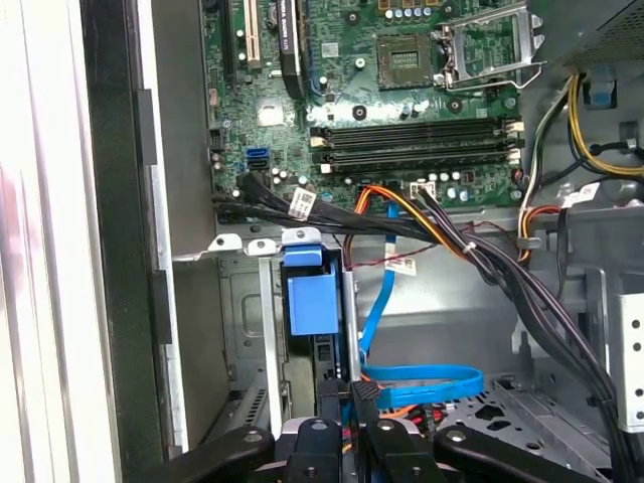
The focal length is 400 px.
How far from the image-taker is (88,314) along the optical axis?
13.54 inches

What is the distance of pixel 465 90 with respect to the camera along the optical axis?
309mm

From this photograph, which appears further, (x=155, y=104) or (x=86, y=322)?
(x=86, y=322)

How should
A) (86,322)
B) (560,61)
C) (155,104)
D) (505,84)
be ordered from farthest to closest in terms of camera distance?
(86,322) → (505,84) → (560,61) → (155,104)

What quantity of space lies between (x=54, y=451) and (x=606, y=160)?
20.82 inches

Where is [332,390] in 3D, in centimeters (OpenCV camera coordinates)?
(0.5, 5.5, 15.2)

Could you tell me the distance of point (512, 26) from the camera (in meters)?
0.304

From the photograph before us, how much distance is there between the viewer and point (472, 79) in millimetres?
309

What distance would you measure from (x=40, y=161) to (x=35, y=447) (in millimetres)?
251

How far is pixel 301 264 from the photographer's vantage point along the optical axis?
0.175 m

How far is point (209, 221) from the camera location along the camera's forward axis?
0.972 feet

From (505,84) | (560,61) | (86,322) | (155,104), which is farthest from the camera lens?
(86,322)

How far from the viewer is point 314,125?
1.033 ft

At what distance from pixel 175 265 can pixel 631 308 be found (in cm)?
19.8

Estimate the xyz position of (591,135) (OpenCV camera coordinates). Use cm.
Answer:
(21.9, -8.9, 31.9)

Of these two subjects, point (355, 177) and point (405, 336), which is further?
point (405, 336)

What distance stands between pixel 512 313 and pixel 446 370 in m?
0.153

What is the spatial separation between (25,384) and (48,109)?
242 mm

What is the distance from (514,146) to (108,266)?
0.923 ft

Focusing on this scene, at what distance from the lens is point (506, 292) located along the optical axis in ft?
0.809

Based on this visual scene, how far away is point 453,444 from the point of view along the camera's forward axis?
10.5cm

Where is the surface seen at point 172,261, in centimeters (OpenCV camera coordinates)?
(-6.3, 0.7, 17.2)
